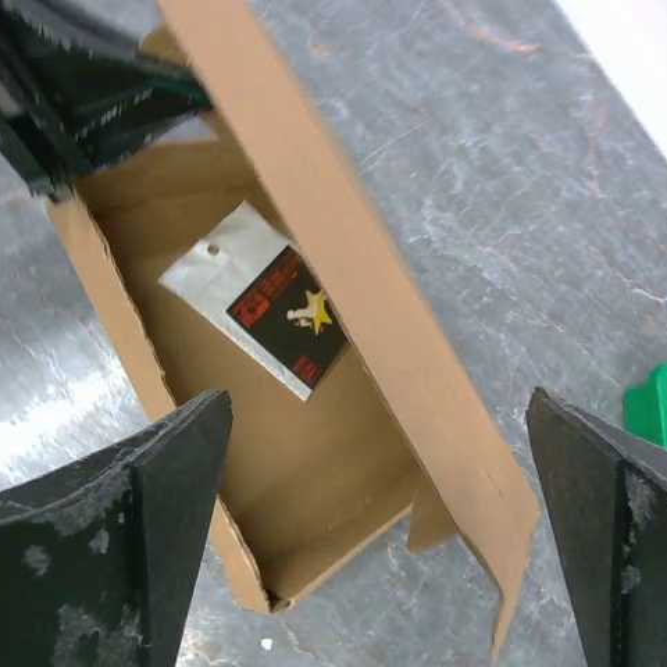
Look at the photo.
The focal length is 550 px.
<question>Moving 0.24 m along the pointing direction, do the gripper's fingertips overshoot the dark printed card?</question>
<answer>yes</answer>
<question>Which vertical direction in the frame gets the cardboard seen at (336, 466) over to the dark printed card?</question>
<answer>up</answer>
<question>To close up the space between the gripper and the dark printed card, which way should the gripper move sideways?</question>
<answer>left</answer>
<question>Would you say the claw sits to the right of the cardboard seen at (336, 466)?</question>
<answer>yes</answer>
<question>Would a 0.2 m advance along the gripper axis move the fingertips beyond the level of the cardboard seen at (336, 466)?</question>
<answer>yes</answer>
